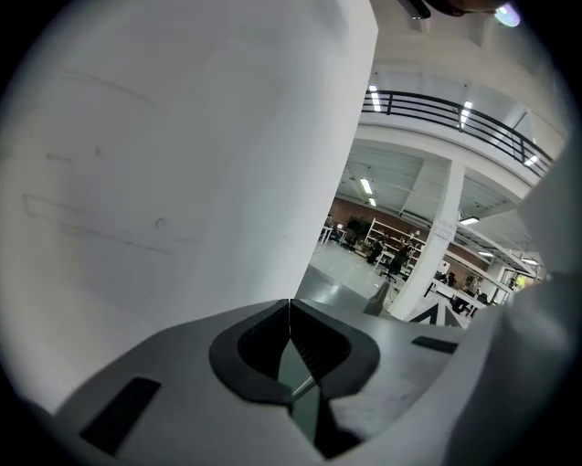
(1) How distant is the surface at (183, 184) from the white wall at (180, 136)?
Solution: 49 mm
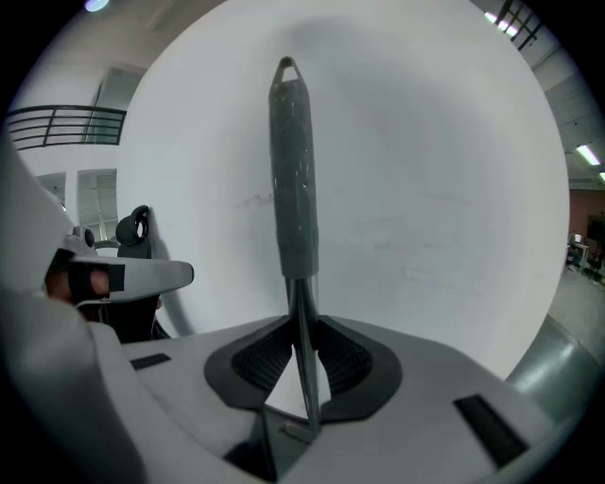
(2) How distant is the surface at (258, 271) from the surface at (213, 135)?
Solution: 341 mm
